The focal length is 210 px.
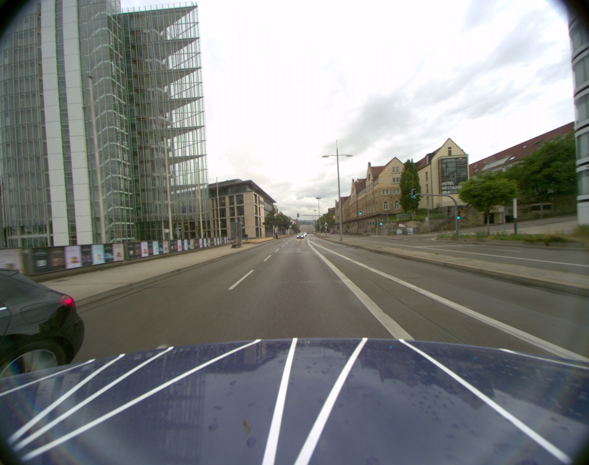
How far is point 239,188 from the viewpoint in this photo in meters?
69.9

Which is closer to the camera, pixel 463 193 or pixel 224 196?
pixel 463 193

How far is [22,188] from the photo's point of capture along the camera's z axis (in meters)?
48.6

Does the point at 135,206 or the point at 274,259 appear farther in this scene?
the point at 135,206

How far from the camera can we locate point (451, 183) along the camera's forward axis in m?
46.1

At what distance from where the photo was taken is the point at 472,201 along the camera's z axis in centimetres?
2033

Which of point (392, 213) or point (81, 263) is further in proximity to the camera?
point (392, 213)

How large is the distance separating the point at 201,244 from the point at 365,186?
60018mm

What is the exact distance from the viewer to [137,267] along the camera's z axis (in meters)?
10.4

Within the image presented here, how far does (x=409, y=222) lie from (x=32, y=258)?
49.5 metres

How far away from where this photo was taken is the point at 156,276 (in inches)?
316

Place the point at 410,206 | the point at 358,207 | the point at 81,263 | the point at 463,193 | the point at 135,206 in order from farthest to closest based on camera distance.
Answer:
the point at 358,207, the point at 135,206, the point at 410,206, the point at 463,193, the point at 81,263

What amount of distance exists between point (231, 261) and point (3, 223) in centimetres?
8587

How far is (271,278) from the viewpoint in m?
7.60

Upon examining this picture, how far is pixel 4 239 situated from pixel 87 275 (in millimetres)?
83810

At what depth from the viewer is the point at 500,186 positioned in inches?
738

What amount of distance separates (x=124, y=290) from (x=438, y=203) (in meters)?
57.1

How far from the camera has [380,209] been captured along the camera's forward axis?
5531 cm

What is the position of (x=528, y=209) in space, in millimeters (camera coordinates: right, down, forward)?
(46228, -4974, 41049)

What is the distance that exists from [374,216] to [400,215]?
13970 mm

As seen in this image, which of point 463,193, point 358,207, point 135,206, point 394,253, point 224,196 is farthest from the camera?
point 358,207

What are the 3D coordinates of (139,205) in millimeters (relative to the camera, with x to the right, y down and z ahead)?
(-40981, -7639, 54245)

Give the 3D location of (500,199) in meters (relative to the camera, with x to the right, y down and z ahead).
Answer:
(18.84, -3.23, 19.02)
